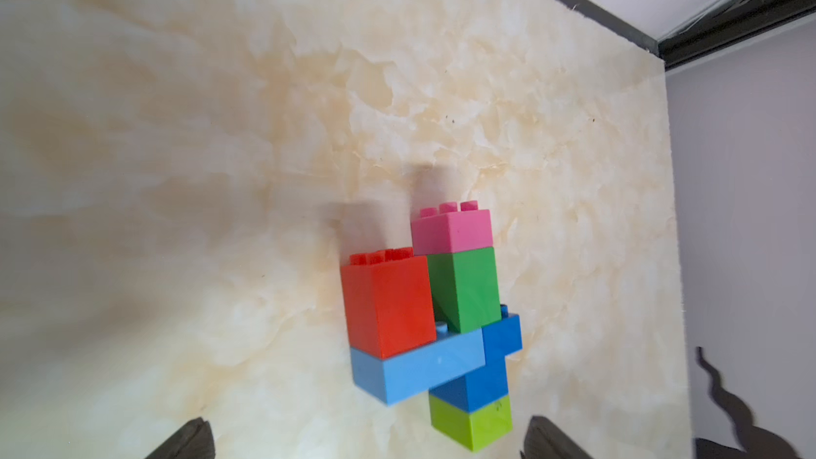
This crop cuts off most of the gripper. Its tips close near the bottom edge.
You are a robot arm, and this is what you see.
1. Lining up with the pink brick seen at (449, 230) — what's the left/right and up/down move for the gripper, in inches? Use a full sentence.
Aligning the claw with the pink brick seen at (449, 230) in the gripper frame takes 1.8 inches to the right and 0.8 inches up.
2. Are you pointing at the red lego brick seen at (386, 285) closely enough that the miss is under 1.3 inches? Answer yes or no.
Yes.
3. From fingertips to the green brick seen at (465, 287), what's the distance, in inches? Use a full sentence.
Measured at the fingertips, my distance to the green brick seen at (465, 287) is 4.1 inches.
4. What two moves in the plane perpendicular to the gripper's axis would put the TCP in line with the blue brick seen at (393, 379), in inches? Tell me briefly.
You'd move 0.6 inches to the right and 1.1 inches down.
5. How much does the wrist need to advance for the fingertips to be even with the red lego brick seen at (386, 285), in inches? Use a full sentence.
Looking down the gripper's axis, the fingertips are behind the red lego brick seen at (386, 285) by 2.7 inches.
